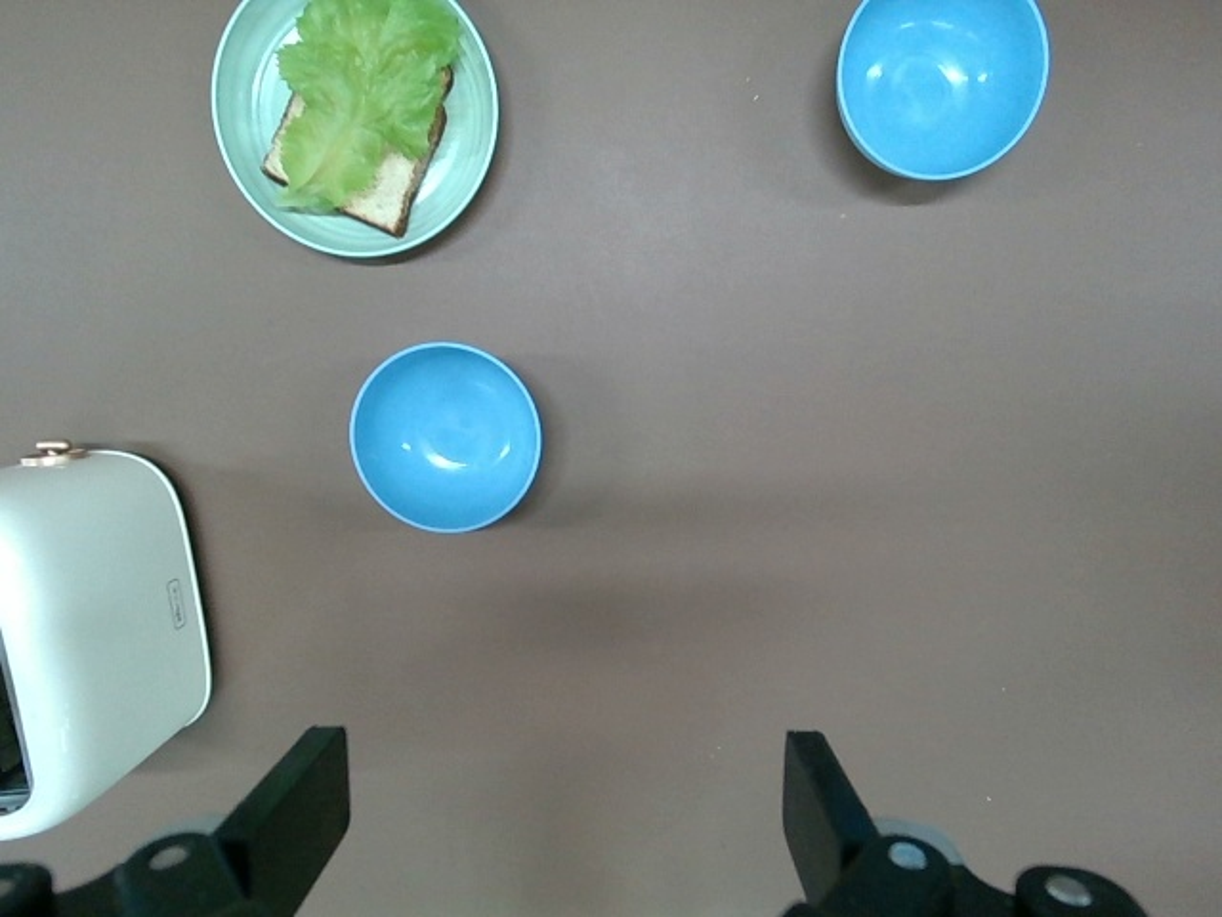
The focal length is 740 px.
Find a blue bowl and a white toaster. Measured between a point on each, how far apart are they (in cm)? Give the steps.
Blue bowl: pixel (940, 77), depth: about 51.2 cm
White toaster: pixel (104, 639), depth: about 48.0 cm
Gap in the image plane: about 68.1 cm
Depth gap = 51.2 - 48.0 = 3.2 cm
Total distance = sqrt(gap in the image plane^2 + depth gap^2) = sqrt(68.1^2 + 3.2^2) = 68.2 cm
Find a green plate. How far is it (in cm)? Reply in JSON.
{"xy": [249, 86], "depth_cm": 51.6}
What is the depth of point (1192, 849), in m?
0.618
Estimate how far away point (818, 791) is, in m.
0.124
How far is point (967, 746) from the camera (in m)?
0.607
